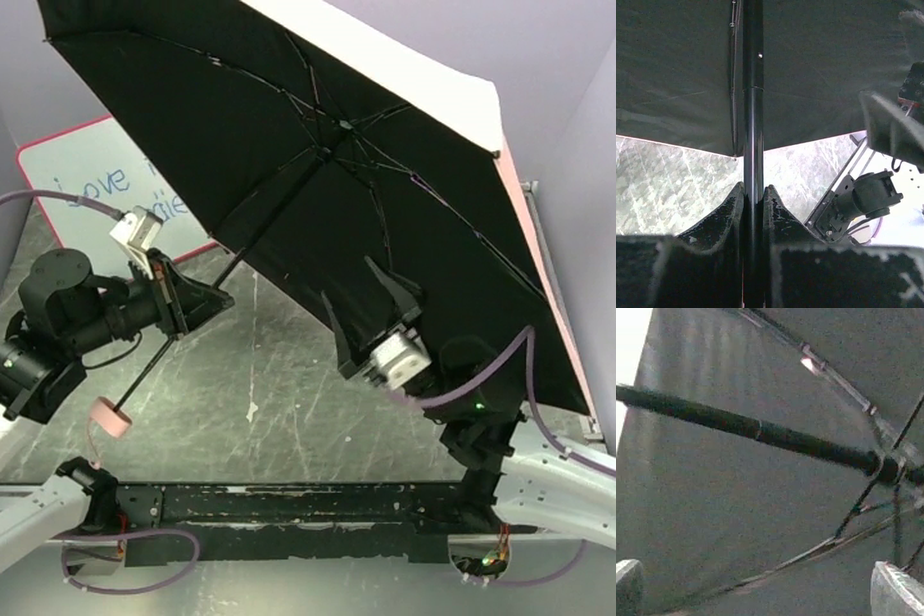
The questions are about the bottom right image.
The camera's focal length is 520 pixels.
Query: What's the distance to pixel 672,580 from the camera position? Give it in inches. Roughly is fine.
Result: About 23in.
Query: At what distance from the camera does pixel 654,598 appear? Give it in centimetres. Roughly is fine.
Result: About 58cm.
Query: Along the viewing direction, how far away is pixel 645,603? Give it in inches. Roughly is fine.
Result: About 23in.
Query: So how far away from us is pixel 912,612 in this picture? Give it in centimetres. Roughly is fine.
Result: About 10cm.
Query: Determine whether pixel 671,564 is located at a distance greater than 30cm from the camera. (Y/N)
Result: Y.
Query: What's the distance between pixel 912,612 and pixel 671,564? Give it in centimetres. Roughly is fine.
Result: About 52cm.
